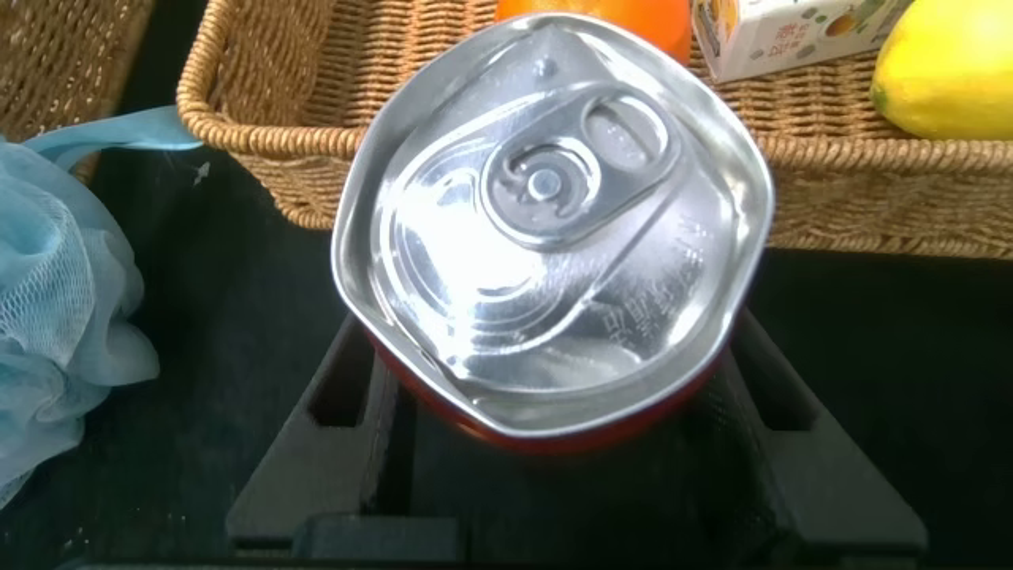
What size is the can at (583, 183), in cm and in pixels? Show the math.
Real span ≈ 7.5 cm
Endpoints: (431, 401), (671, 59)
Span in the image = √((671 − 431)² + (401 − 59)²) = 418 px
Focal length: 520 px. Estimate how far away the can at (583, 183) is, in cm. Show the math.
Depth = focal length × real span ÷ span in the image = 520 × 7.5 ÷ 418 = 9.3 cm
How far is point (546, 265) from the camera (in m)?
0.084
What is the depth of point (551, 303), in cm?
8.3
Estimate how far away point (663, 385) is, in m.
0.080
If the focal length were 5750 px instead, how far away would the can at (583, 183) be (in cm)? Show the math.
Depth = focal length × real span ÷ span in the image = 5750 × 7.5 ÷ 418 = 103.2 cm
